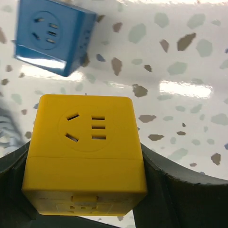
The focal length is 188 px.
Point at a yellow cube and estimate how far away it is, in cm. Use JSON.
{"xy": [85, 152], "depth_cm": 9.4}
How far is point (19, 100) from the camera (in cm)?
27.7
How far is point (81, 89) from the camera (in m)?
0.244
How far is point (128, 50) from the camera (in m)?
0.208
